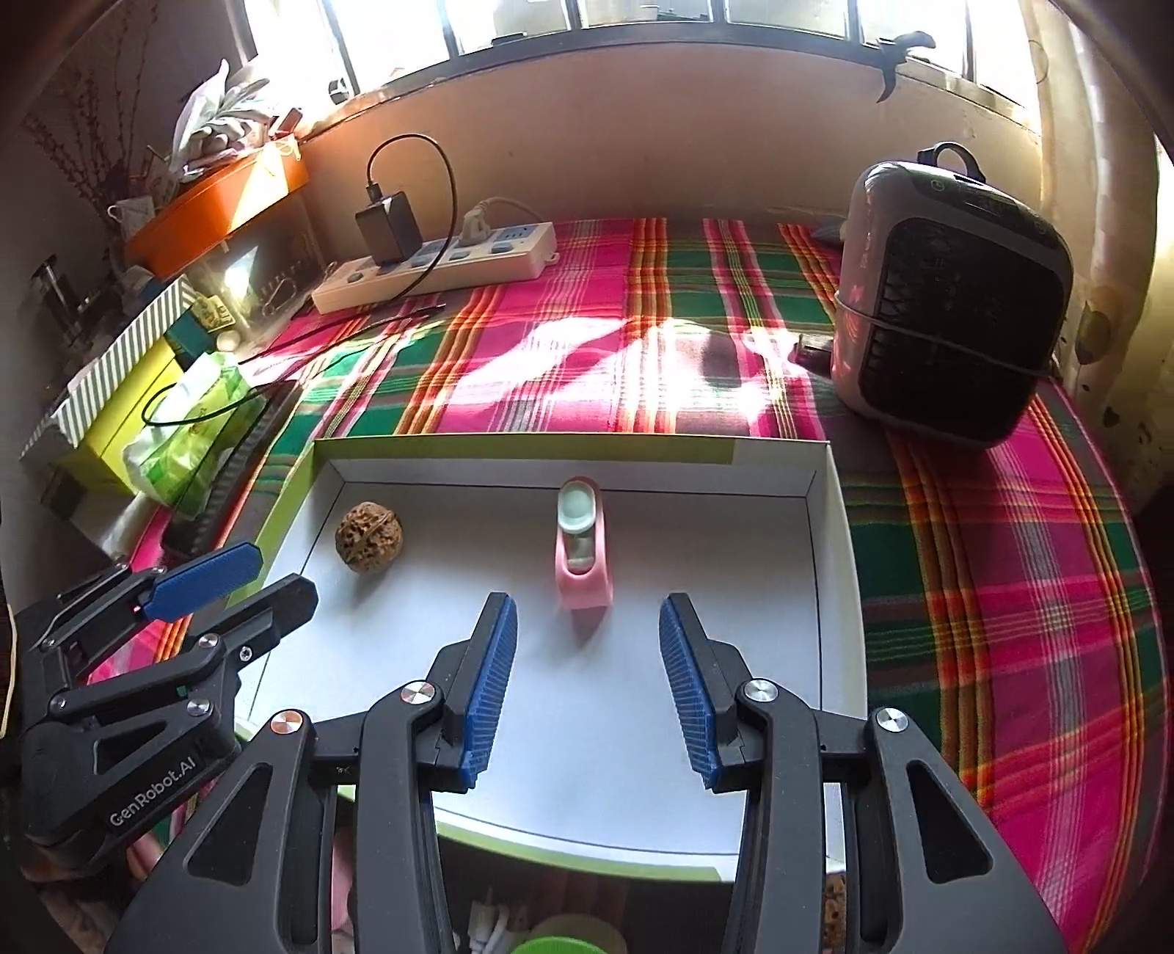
Suppose the image is cut in two down the middle and only the right piece is saved. Is the walnut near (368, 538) in the saved piece?

no

If the image is turned a quarter turn clockwise, does the pink clip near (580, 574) end up higher or lower than the walnut?

lower

